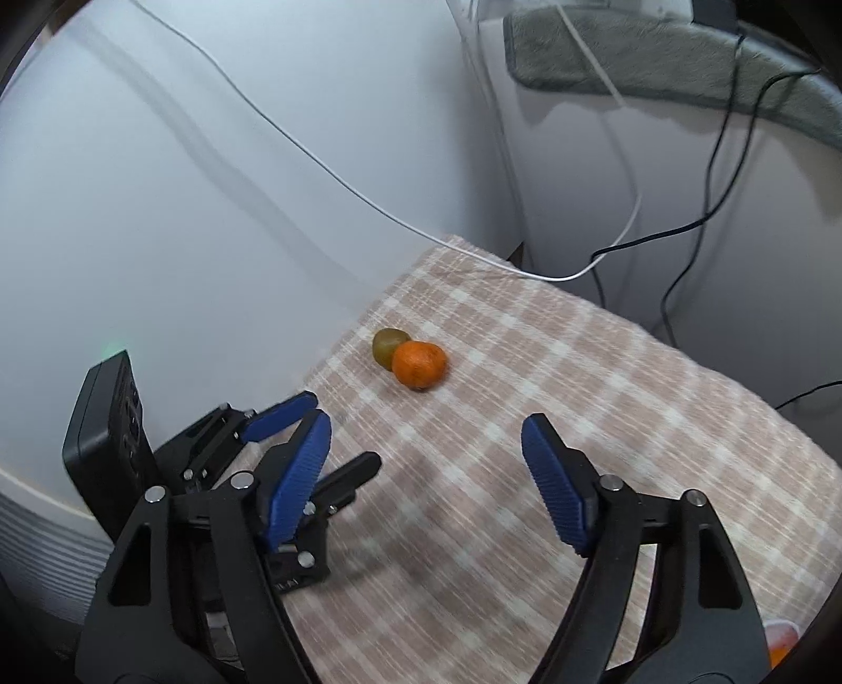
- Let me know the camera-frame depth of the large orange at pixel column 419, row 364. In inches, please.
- 8.7 inches
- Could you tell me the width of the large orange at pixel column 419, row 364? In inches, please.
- 1.5 inches
